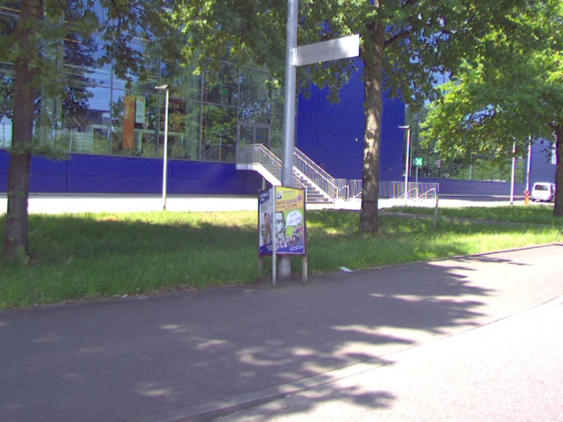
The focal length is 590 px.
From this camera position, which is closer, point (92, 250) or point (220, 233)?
point (92, 250)

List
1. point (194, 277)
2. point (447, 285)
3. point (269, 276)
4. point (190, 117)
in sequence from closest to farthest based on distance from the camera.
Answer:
point (194, 277) < point (269, 276) < point (447, 285) < point (190, 117)

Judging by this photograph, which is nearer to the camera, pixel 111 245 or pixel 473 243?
pixel 111 245

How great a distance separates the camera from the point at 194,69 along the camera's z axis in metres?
16.8

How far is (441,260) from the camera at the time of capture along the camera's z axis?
35.5 feet

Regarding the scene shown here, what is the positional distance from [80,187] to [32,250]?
1607 centimetres

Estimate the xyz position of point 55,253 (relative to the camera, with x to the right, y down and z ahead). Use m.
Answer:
(-3.81, 0.70, 9.57)

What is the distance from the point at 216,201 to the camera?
25.7 metres

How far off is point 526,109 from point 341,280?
762 inches

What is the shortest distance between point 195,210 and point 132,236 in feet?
21.6

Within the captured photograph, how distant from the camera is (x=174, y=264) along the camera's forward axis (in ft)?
24.1

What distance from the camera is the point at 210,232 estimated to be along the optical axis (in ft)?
49.1

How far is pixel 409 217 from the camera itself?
74.5 ft

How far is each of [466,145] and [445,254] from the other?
19.2m

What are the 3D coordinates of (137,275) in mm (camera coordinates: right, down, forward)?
(-1739, 747, 6929)

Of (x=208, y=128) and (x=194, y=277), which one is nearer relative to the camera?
(x=194, y=277)

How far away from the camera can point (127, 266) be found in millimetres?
7812

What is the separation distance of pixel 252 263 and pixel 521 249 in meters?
7.45

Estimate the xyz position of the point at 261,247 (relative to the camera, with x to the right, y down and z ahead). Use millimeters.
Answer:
(-296, 494, 8186)

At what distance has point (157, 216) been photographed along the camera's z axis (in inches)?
677

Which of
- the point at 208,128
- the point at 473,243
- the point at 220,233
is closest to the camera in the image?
the point at 473,243

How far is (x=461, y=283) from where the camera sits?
8.81 meters

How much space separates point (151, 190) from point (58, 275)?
2119 cm
